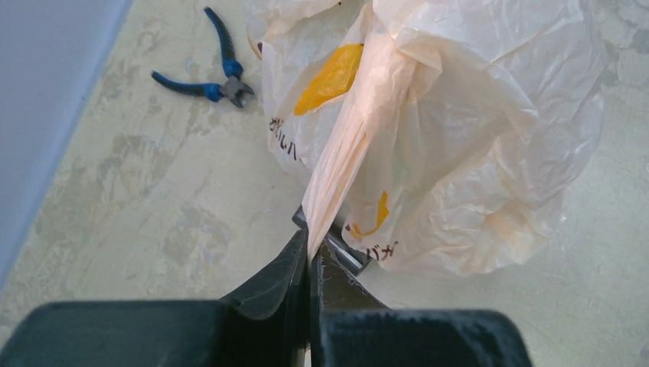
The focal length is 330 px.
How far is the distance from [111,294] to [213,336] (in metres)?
0.461

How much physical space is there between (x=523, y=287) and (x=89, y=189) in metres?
0.523

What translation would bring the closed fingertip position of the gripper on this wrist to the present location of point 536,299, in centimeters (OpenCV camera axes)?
(19.1, 7.6, 14.1)

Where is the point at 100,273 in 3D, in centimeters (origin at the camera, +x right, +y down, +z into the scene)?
(-28.9, 11.0, 41.0)

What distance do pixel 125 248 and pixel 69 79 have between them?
0.881ft

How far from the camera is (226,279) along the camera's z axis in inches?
14.38

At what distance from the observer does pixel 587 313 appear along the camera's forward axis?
0.278 m

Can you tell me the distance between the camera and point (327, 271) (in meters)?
0.097

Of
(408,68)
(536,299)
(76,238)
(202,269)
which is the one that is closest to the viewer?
(408,68)

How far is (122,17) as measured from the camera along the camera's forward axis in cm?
47.5

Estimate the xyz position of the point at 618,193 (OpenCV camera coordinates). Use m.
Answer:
(0.255, 0.006, 0.286)

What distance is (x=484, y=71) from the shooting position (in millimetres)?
121

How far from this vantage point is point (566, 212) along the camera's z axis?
0.293 m

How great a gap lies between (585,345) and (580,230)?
0.316 feet

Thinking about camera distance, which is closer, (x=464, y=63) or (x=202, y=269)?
(x=464, y=63)

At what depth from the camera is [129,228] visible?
16.11 inches

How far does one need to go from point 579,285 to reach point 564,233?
45 mm

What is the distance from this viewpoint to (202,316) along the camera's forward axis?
0.033 m

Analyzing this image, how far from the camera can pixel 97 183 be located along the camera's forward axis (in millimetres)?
435

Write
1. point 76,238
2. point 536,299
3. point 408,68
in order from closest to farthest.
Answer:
point 408,68
point 536,299
point 76,238

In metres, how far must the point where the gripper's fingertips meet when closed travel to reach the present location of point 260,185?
0.237

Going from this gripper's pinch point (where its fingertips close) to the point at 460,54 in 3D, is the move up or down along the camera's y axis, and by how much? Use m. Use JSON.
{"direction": "up", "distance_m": 0.072}

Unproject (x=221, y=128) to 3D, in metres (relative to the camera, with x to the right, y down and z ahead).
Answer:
(-0.132, -0.070, 0.399)

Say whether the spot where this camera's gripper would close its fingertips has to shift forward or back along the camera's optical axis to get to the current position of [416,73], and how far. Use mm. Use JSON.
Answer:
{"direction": "back", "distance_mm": 25}

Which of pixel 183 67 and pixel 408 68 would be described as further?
pixel 183 67

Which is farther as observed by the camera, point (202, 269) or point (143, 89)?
point (143, 89)

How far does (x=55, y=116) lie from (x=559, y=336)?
663 mm
